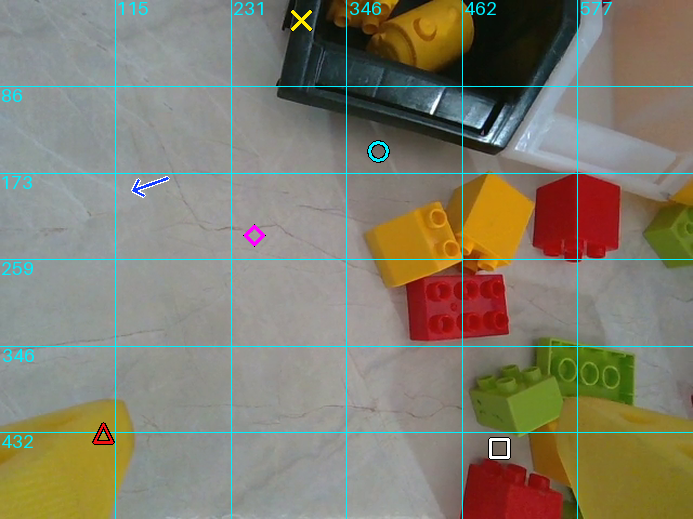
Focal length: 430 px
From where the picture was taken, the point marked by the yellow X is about 171 mm away.
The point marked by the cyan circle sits 233 mm from the camera.
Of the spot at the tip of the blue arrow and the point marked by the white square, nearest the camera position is the spot at the tip of the blue arrow.
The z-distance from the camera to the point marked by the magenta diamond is 206 mm.
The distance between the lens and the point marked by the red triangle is 83 mm.
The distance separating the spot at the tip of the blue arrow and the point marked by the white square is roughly 228 mm.
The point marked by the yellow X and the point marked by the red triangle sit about 162 mm from each other.
